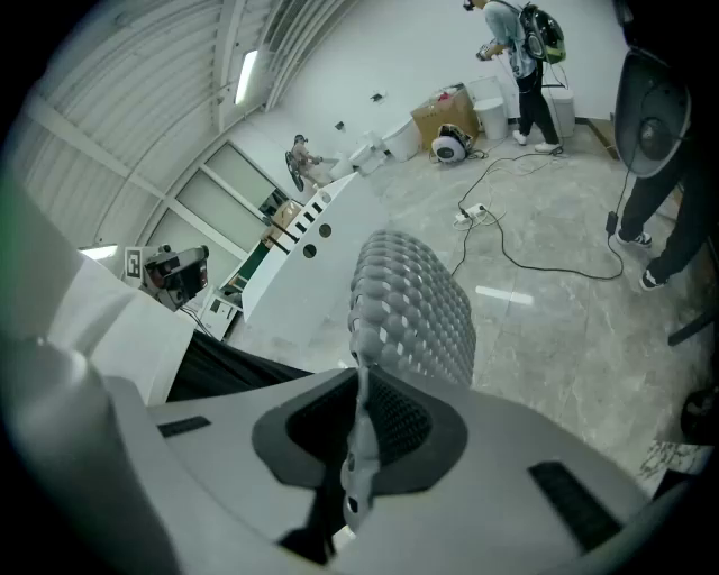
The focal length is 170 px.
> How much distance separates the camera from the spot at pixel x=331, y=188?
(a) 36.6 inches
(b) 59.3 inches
(b)
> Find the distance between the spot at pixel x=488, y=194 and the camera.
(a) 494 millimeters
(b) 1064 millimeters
(b)
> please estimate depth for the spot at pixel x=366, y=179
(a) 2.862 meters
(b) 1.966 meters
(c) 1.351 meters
(a)
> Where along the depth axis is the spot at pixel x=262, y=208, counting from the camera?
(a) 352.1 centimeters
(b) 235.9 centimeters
(a)
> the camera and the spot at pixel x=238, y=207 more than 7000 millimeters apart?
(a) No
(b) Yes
(a)
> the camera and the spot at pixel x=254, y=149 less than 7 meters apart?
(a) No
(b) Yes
(b)
